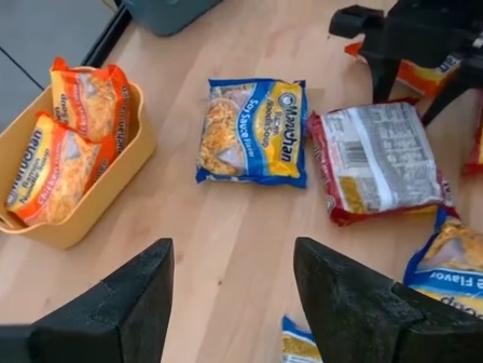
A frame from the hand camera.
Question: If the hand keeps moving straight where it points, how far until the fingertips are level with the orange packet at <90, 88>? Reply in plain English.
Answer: In the gripper's forward direction, the gap from the tips to the orange packet at <90, 88> measures 31 centimeters.

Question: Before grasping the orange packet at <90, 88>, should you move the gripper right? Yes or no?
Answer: no

